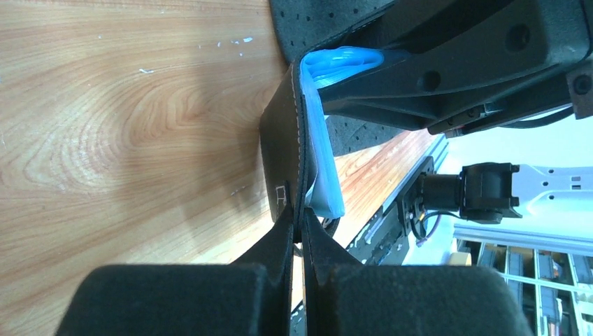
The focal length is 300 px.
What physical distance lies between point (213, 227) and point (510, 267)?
16.457 ft

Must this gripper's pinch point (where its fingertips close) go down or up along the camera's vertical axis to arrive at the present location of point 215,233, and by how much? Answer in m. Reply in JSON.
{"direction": "down", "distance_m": 0.020}

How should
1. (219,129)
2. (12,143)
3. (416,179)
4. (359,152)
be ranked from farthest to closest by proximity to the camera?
(416,179)
(359,152)
(219,129)
(12,143)

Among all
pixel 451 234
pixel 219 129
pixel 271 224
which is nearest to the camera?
pixel 219 129

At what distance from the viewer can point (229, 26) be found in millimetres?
191

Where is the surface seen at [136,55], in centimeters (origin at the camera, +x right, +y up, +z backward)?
(-8.1, 5.6, -14.6)

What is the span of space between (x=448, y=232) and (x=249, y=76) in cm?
72.3

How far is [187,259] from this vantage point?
17.1 cm

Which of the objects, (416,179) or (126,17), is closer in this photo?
(126,17)

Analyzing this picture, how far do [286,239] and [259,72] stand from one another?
150 millimetres

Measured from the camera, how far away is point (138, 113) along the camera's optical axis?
147 mm

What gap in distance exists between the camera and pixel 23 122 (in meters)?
0.113

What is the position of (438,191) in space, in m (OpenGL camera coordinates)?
(0.220, -0.033, -0.484)

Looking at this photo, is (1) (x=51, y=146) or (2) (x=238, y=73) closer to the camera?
(1) (x=51, y=146)

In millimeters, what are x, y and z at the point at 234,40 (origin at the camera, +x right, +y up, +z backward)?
(-44, 84, -195)

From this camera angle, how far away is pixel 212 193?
0.602ft

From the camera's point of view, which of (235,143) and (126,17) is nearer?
(126,17)

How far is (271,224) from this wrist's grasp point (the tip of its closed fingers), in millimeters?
84

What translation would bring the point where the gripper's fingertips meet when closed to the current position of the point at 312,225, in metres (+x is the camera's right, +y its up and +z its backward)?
(0.005, -0.002, 0.037)

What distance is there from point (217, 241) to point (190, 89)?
0.301 feet

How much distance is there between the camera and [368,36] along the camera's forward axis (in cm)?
13.9

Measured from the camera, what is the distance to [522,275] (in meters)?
3.951

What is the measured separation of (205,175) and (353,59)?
0.106 metres

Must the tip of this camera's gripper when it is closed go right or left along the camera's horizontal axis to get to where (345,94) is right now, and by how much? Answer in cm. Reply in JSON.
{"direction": "right", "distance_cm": 2.1}

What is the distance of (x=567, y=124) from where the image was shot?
2.100ft

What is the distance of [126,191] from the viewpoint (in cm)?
14.3

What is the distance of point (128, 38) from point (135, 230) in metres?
0.092
